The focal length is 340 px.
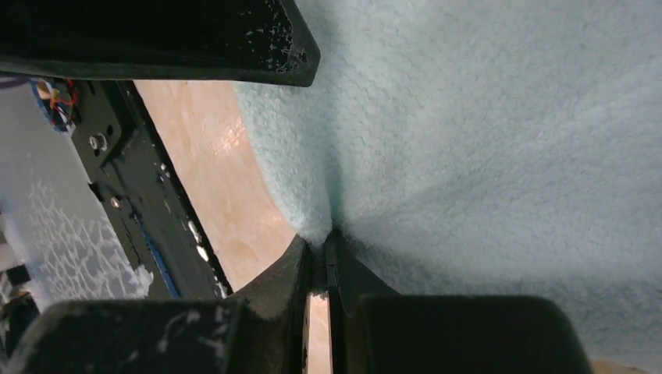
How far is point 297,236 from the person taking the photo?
131 mm

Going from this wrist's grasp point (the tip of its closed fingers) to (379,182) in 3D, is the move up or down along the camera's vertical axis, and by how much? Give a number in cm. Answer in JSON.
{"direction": "up", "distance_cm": 2.3}

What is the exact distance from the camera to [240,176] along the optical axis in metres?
0.18

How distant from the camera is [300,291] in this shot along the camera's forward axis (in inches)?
3.30

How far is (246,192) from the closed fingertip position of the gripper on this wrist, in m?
0.06

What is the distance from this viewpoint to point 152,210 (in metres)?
0.25

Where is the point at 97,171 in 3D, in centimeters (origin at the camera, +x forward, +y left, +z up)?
(28.0, 19.5, 1.5)

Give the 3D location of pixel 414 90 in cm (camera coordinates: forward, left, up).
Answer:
(10.6, -2.6, 3.1)

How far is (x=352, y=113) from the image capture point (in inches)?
4.69

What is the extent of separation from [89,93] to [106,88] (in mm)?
25

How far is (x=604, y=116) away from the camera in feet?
0.27

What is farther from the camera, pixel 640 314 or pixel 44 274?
pixel 44 274

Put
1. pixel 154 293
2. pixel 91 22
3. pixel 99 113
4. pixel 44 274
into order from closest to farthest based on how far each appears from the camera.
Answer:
pixel 91 22 < pixel 99 113 < pixel 154 293 < pixel 44 274

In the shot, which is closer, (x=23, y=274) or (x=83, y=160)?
(x=83, y=160)

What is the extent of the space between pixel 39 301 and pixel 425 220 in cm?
69.4

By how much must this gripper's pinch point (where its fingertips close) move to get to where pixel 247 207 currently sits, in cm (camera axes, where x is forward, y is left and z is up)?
(3.9, 4.3, 1.0)

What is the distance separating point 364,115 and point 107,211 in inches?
10.76

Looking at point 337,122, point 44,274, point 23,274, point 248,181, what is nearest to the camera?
point 337,122

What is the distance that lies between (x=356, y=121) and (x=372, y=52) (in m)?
0.02

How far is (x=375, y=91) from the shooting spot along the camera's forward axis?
0.368 feet

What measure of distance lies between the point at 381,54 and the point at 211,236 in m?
0.16

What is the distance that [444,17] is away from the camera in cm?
9.6

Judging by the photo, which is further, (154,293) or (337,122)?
(154,293)

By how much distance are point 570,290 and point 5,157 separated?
2.041 ft

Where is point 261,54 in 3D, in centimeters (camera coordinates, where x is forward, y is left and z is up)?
(9.8, 2.0, 3.9)

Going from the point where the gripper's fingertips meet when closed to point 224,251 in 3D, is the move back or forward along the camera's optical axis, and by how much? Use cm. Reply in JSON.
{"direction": "forward", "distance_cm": 6.5}

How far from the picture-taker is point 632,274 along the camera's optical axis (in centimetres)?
8.4
